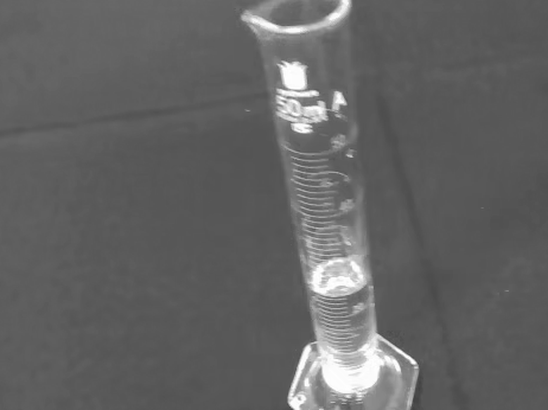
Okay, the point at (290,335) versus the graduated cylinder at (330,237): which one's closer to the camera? The graduated cylinder at (330,237)
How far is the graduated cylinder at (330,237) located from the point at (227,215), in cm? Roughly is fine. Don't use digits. Twenty centimetres
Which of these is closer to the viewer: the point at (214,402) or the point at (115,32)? The point at (214,402)
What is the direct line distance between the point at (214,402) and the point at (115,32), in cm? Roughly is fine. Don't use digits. Forty centimetres
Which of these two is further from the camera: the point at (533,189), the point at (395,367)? The point at (533,189)
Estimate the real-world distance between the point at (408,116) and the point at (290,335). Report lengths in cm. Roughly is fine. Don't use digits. Twenty centimetres
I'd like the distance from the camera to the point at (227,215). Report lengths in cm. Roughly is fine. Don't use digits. Forty-five centimetres
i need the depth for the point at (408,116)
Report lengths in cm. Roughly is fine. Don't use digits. Forty-nine centimetres
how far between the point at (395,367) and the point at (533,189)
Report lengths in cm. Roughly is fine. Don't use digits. Fifteen centimetres
